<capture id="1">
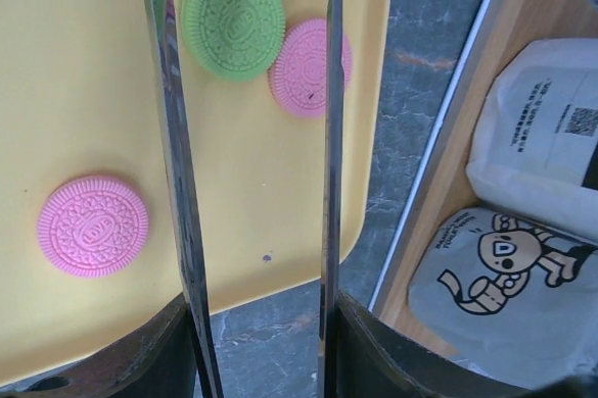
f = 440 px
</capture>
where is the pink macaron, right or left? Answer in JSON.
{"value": "left"}
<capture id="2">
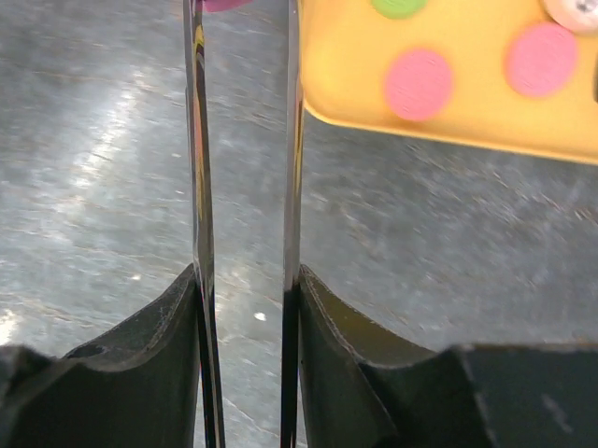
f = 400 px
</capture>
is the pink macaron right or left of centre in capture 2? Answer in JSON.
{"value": "right"}
